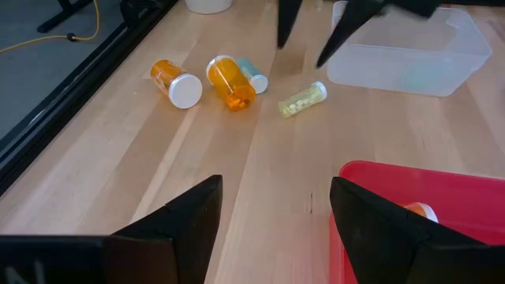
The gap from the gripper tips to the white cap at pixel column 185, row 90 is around 25.3 centimetres.
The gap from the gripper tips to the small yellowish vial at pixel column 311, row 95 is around 24.6 centimetres.
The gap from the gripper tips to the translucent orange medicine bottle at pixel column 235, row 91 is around 23.4 centimetres.
